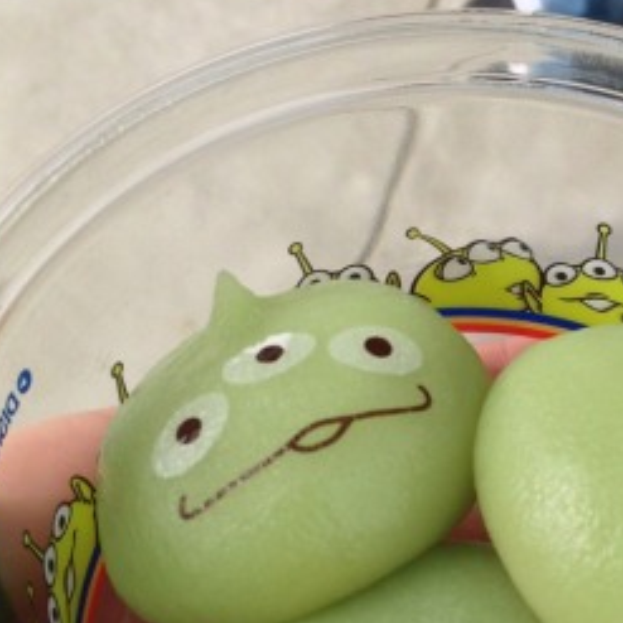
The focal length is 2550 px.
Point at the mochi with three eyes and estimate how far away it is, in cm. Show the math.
Pixel: (286, 455)
Edge pixels: (114, 581), (457, 334)
Span in the image = √((457 − 114)² + (581 − 334)²) = 423 px
Physical span ≈ 3.8 cm
Distance = focal length × physical span ÷ span in the image = 2550 × 3.8 ÷ 423 = 22.9 cm
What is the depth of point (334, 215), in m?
0.28
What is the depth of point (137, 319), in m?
0.27
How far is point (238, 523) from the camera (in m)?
0.23
